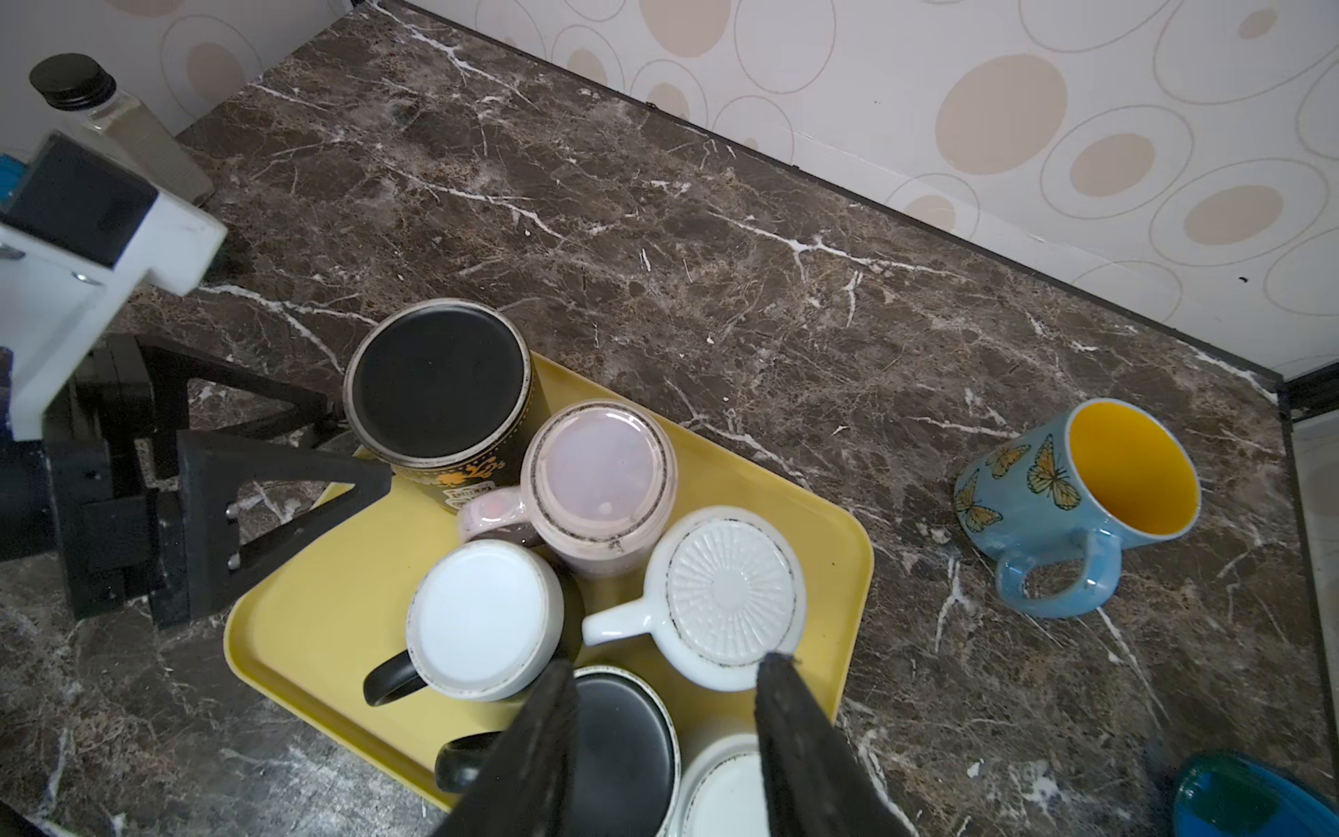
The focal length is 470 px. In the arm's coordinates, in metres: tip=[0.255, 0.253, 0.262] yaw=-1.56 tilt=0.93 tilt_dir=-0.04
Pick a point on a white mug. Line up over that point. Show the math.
White mug: pixel (722, 602)
Where the gripper would land: (638, 669)
Error right in the picture ≈ 0.043 m
Error up in the picture ≈ 0.032 m
Picture right, in the arm's axes = (cos(yaw), sin(yaw)) = (cos(-1.56), sin(-1.56)) = (0.011, -1.000)
Picture up, in the arm's axes = (-sin(yaw), cos(yaw)) = (1.000, 0.011)
Move = error right × picture right + error up × picture up = 0.043 × (0.011, -1.000) + 0.032 × (1.000, 0.011) = (0.032, -0.043) m
Goal = tip + move = (0.255, 0.253) + (0.032, -0.043) = (0.287, 0.210) m
Length of the move = √(0.032² + (-0.043)²) = 0.054 m
Lined up before the move (within 0.02 m)? 0.054 ≥ 0.02, so no
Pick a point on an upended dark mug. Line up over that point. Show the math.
Upended dark mug: pixel (495, 612)
Where the gripper would land: (638, 669)
Error right in the picture ≈ -0.073 m
Error up in the picture ≈ 0.025 m
Picture right, in the arm's axes = (cos(yaw), sin(yaw)) = (cos(-1.56), sin(-1.56)) = (0.011, -1.000)
Picture up, in the arm's axes = (-sin(yaw), cos(yaw)) = (1.000, 0.011)
Move = error right × picture right + error up × picture up = -0.073 × (0.011, -1.000) + 0.025 × (1.000, 0.011) = (0.024, 0.073) m
Goal = tip + move = (0.255, 0.253) + (0.024, 0.073) = (0.279, 0.326) m
Length of the move = √(0.024² + 0.073²) = 0.077 m
Lined up before the move (within 0.02 m)? 0.077 ≥ 0.02, so no
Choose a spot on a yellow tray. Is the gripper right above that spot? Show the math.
Yellow tray: pixel (318, 623)
Where the gripper would land: (638, 669)
Error right in the picture ≈ -0.212 m
Error up in the picture ≈ 0.026 m
Picture right, in the arm's axes = (cos(yaw), sin(yaw)) = (cos(-1.56), sin(-1.56)) = (0.011, -1.000)
Picture up, in the arm's axes = (-sin(yaw), cos(yaw)) = (1.000, 0.011)
Move = error right × picture right + error up × picture up = -0.212 × (0.011, -1.000) + 0.026 × (1.000, 0.011) = (0.024, 0.212) m
Goal = tip + move = (0.255, 0.253) + (0.024, 0.212) = (0.279, 0.465) m
Length of the move = √(0.024² + 0.212²) = 0.213 m
Lined up (within 0.02 m)? 0.213 ≥ 0.02, so no
